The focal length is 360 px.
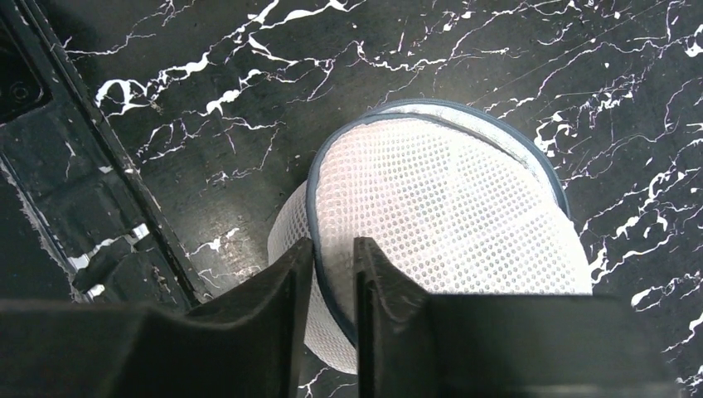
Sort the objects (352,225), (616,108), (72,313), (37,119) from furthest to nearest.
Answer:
(616,108), (37,119), (352,225), (72,313)

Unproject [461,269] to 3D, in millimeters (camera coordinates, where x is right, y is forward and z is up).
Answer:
(55, 182, -34)

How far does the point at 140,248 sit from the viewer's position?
10.82 inches

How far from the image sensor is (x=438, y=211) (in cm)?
19.0

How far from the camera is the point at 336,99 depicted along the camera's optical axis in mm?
296

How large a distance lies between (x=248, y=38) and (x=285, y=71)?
0.126 ft

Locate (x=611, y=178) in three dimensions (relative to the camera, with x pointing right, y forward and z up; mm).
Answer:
(247, 338, 23)

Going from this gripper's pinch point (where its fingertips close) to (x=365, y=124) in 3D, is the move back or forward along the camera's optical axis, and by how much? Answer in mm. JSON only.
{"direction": "forward", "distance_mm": 47}

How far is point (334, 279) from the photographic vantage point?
159 millimetres

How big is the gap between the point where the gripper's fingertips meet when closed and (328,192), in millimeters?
35

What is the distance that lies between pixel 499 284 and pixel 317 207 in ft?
0.328

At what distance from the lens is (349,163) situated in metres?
0.185

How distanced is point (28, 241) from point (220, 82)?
18.3 centimetres

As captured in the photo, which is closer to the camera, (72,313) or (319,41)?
(72,313)

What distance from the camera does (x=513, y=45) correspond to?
0.320 m

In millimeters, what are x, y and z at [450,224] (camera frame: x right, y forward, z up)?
(52, 189, -11)

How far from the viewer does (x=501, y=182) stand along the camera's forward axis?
0.666 ft

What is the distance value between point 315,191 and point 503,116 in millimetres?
222

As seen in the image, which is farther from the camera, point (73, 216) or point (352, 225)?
point (73, 216)

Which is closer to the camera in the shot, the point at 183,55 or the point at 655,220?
the point at 183,55

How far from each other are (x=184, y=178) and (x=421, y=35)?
22.9cm

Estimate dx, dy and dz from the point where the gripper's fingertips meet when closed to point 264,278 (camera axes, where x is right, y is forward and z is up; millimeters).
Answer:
(-15, -53, -3)

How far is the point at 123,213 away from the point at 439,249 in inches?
9.34

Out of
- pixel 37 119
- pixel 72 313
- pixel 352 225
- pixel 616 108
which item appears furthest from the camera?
pixel 616 108

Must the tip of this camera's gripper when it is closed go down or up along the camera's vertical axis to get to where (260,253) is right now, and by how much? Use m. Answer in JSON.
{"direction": "down", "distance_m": 0.023}

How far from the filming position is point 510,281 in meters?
0.184

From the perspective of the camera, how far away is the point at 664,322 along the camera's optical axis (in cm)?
35.0
